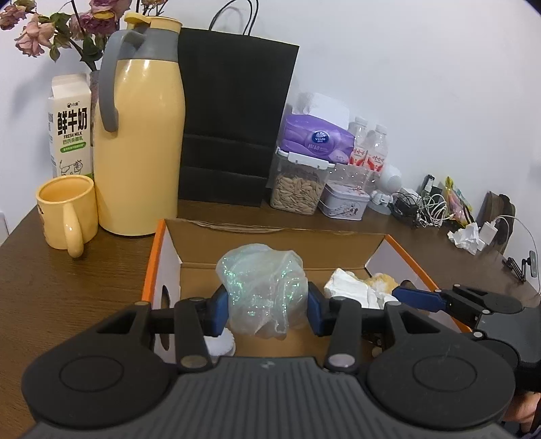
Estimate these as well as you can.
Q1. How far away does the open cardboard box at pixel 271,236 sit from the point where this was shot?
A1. 12.6 inches

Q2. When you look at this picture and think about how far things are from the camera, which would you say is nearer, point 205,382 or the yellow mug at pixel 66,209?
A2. point 205,382

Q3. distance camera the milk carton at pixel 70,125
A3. 11.6 inches

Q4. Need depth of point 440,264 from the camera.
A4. 18.8 inches

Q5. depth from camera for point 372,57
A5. 19.0 inches

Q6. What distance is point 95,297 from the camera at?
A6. 9.0 inches

